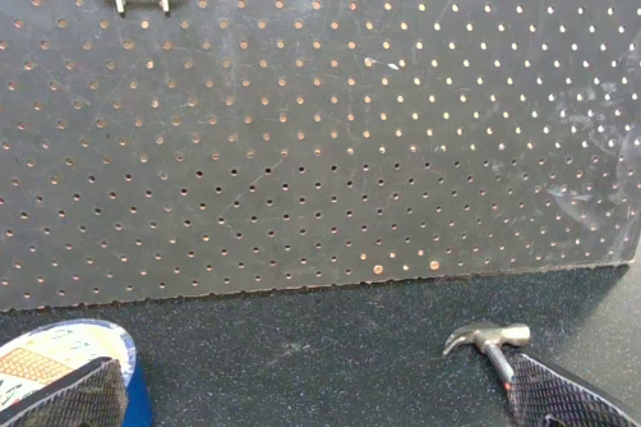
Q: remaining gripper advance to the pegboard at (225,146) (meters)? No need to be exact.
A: 0.23 m
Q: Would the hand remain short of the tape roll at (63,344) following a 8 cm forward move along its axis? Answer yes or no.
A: yes
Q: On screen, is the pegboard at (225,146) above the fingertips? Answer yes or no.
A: yes
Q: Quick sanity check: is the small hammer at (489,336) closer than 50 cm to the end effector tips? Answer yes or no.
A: yes
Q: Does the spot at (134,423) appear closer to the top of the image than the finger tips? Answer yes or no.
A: no
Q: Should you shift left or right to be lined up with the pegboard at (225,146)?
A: left
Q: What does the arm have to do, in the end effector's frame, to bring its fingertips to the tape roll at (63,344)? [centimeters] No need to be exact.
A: left: 15 cm; down: 10 cm; forward: 11 cm
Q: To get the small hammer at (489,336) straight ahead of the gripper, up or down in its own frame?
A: down
